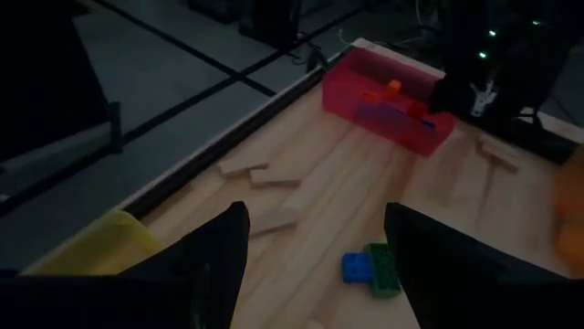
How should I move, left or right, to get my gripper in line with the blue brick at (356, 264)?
Right.
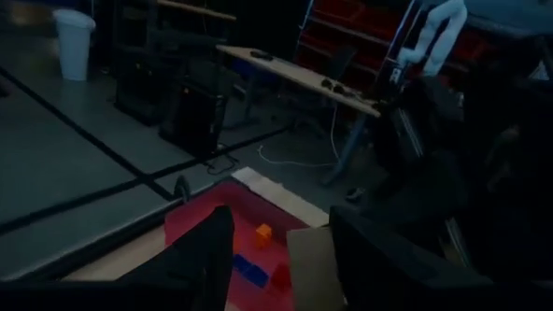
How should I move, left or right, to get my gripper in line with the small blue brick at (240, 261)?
Left.
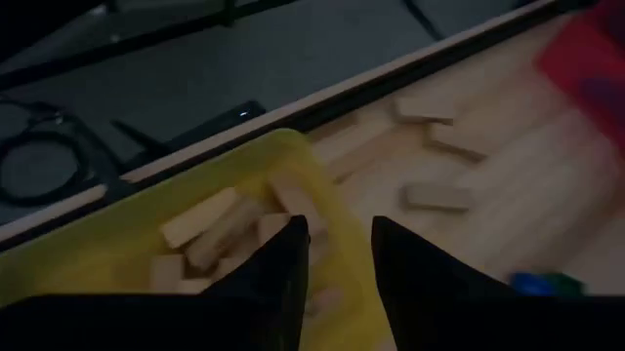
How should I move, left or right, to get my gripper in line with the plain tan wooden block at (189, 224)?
Left.
